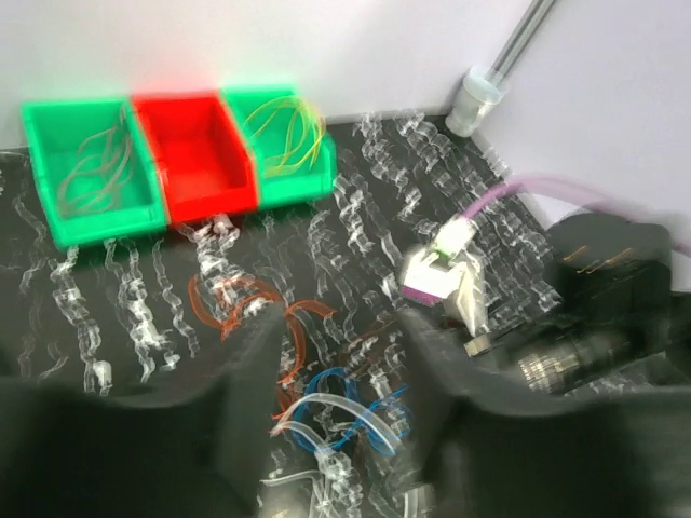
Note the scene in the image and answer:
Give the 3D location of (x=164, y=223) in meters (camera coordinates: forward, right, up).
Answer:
(0.525, -0.228, 0.049)

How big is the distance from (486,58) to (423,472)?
90.0 centimetres

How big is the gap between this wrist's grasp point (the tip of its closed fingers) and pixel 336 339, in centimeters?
40.4

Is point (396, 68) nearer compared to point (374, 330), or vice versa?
point (374, 330)

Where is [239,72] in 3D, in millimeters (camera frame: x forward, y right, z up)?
(607, -156, 276)

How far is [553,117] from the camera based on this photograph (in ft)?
2.58

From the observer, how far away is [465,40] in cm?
76.3

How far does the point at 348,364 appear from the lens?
0.53 m

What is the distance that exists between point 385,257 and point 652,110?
479 millimetres

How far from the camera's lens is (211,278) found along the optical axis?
0.54 m

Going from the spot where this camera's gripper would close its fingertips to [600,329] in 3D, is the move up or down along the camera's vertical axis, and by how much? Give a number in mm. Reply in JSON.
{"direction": "down", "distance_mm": 25}

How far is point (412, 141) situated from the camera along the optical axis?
32.59 inches

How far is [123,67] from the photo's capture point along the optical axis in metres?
0.52

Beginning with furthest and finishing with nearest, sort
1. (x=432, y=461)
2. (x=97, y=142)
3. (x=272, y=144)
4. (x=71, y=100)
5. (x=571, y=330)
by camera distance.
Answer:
(x=272, y=144) → (x=97, y=142) → (x=71, y=100) → (x=571, y=330) → (x=432, y=461)

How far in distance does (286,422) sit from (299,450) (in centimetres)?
3.3

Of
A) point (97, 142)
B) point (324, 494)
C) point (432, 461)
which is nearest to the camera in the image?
point (432, 461)

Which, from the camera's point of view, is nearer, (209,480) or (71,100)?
(209,480)

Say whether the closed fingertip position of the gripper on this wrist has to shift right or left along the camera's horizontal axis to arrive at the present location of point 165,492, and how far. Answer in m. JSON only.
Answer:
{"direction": "left", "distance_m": 0.024}

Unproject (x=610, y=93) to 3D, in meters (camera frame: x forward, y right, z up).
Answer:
(0.697, 0.441, 0.284)

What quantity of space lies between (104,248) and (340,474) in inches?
15.34

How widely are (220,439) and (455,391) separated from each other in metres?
0.04

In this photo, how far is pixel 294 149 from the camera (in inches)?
26.58

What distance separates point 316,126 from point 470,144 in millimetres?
400

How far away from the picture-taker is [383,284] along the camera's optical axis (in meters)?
0.62

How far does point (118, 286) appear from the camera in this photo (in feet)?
1.63

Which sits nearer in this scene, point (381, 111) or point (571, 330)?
point (571, 330)

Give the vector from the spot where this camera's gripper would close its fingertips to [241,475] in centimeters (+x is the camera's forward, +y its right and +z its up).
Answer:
(-6.0, -2.1, -2.6)
